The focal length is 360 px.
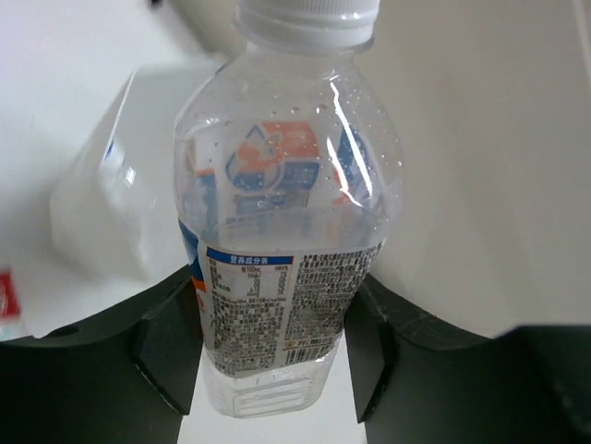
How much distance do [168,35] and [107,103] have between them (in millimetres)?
183

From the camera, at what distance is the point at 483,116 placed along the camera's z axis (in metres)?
0.551

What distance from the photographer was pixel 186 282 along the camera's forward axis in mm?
114

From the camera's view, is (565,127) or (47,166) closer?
(47,166)

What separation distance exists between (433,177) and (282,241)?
655 millimetres

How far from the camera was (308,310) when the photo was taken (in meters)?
0.108

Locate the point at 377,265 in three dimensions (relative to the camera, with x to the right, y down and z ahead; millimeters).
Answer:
(235, 105, 962)

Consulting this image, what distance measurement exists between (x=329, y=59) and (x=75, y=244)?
38.1 centimetres

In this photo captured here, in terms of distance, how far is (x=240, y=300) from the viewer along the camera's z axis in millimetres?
100

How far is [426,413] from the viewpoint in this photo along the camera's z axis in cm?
6.3

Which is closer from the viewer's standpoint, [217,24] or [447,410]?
[447,410]

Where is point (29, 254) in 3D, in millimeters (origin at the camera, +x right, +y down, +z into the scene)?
(-320, 36, 443)

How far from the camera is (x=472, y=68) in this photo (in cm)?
51.0

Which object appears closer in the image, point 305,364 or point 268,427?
point 305,364

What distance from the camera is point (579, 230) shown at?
0.615 meters

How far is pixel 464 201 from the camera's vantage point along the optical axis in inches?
26.86

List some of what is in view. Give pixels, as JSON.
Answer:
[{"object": "clear plastic bottle", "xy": [286, 231]}]

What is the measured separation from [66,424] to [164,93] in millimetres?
320
